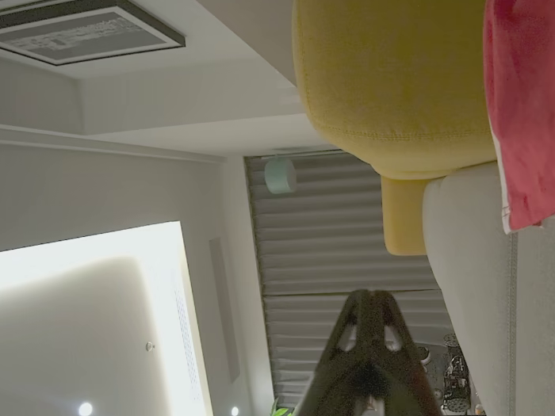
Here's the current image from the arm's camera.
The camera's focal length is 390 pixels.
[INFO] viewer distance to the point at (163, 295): 3.2 m
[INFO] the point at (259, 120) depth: 2.1 m
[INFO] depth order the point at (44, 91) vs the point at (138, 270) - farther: The point at (138, 270)
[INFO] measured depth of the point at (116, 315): 2.8 m
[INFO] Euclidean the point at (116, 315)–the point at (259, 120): 1.6 m
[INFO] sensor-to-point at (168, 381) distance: 3.1 m
